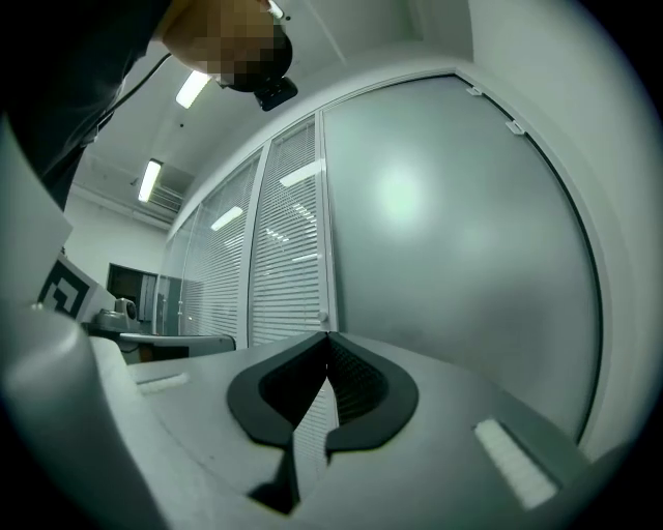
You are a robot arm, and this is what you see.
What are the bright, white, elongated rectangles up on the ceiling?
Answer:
Ceiling lights
What distance separates the surface at (318, 121) from the camera? I need it in centimetres.
Answer:
The surface at (318, 121) sits 68.0cm from the camera.
Compute the norm of the vector from the surface at (231, 272) to the surface at (318, 121). I need it in centimetres.
Answer:
The estimated distance from the surface at (318, 121) to the surface at (231, 272) is 93.7cm.
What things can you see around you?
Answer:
I can see a person leaning over, glass panels with blinds, a large frosted panel, ceiling lights, a black-and-white square marker and black gripper fingers.
Compute the depth of the door at pixel (457, 228) in camera coordinates. I need it in centimetres.
Answer:
By my estimate, the door at pixel (457, 228) is 33.3cm from the camera.
Tell me if the surface at (252, 154) is nearer to the camera than 210cm.
Answer:
yes
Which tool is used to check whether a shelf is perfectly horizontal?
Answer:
A spirit level
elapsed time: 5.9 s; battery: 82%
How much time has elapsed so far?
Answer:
5.9 seconds have elapsed.
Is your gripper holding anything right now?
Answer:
No, I don't see any object held between the gripper's fingers.
